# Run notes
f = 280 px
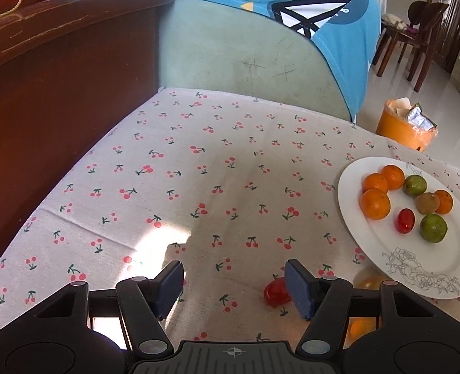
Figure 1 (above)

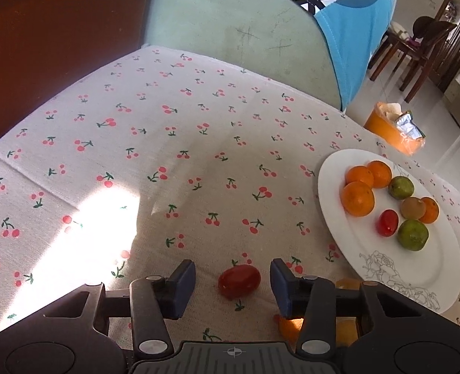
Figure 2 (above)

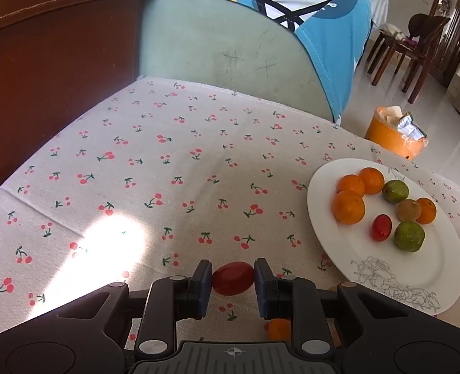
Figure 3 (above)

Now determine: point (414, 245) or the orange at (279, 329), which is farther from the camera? Point (414, 245).
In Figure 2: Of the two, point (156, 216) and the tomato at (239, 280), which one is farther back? Point (156, 216).
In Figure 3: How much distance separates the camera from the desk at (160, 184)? 25 cm.
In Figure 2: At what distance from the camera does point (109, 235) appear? 17 cm.
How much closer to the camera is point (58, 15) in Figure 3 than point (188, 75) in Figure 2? 13 cm.
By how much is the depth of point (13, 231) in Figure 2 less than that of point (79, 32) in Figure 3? 10 cm.
